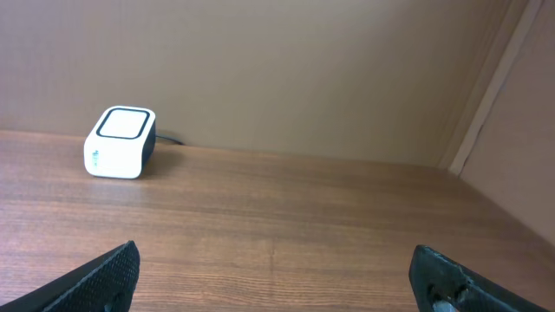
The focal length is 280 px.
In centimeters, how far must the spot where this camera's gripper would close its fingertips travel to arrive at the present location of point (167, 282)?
25.8

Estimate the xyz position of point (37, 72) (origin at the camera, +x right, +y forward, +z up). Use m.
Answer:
(-0.457, 0.536, 0.159)

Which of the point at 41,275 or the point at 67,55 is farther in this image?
the point at 67,55

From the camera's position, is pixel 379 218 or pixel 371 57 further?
pixel 371 57

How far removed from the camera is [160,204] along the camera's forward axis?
1.388 ft

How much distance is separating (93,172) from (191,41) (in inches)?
11.60

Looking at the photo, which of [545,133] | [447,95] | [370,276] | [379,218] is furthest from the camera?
[447,95]

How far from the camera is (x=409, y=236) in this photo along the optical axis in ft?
1.439

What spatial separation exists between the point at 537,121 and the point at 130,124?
748mm

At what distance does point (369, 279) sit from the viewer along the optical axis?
13.64 inches

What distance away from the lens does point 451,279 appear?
0.241ft

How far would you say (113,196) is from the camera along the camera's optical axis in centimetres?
42.4

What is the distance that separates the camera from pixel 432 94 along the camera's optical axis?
0.633m

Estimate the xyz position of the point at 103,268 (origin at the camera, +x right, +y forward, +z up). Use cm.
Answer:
(-4.6, 7.5, -3.1)

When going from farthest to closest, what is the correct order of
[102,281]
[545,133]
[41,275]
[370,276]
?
[545,133], [370,276], [41,275], [102,281]

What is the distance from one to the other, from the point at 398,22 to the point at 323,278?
509 millimetres

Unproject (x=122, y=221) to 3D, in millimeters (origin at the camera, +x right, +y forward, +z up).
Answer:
(-206, 378, -90)

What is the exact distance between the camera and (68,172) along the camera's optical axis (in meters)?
0.463

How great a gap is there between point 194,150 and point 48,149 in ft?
0.876

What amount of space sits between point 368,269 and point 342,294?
0.202ft

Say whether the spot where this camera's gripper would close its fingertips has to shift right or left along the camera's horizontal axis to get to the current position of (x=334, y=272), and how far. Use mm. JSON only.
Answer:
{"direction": "right", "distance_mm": 74}

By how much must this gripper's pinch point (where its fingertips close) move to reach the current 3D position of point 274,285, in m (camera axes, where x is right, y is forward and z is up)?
(0.000, 0.223, -0.113)

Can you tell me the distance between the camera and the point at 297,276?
336mm

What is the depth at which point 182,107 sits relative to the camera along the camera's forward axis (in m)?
0.593

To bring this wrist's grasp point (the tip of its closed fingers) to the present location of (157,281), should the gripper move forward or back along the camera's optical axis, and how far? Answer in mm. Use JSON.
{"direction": "forward", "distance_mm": 206}

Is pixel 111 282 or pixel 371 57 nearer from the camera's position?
pixel 111 282

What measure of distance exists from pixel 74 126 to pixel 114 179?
222 millimetres
